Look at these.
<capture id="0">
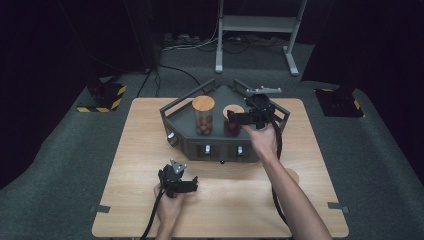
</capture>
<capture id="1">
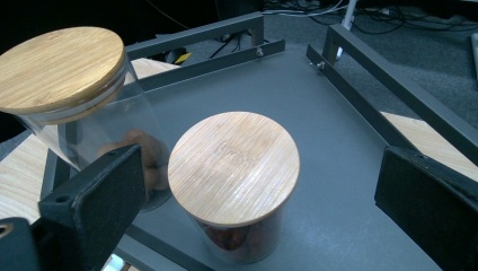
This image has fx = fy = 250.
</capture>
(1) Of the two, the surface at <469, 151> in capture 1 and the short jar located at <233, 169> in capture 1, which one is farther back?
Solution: surface at <469, 151> in capture 1
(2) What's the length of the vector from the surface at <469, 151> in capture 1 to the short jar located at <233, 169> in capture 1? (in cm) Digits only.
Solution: 15.9
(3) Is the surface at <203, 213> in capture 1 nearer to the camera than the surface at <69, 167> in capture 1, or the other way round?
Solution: surface at <203, 213> in capture 1
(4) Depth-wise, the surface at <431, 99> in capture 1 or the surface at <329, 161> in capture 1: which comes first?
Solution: surface at <431, 99> in capture 1
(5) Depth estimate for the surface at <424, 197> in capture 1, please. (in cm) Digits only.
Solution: 7.1
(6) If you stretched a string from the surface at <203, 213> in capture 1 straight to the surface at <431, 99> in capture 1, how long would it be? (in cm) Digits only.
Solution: 18.6
